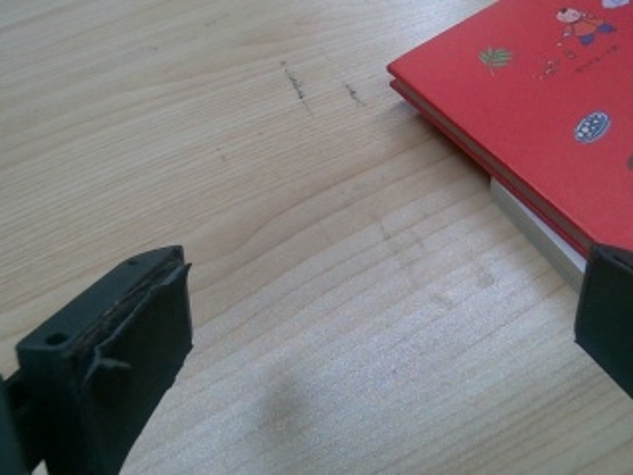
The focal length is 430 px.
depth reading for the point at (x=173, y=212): 0.17 m
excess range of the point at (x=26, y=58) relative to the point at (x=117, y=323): 0.17 m
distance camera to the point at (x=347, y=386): 0.13 m
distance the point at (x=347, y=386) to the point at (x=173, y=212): 0.10 m
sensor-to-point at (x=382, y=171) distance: 0.17 m
